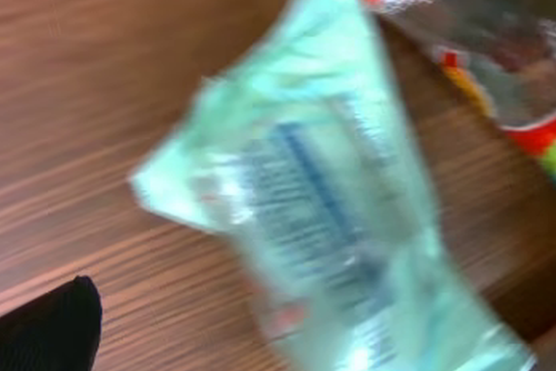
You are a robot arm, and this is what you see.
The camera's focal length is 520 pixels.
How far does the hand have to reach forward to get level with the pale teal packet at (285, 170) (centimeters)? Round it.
Approximately 4cm
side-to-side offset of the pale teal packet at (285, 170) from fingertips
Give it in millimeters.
Left 16mm
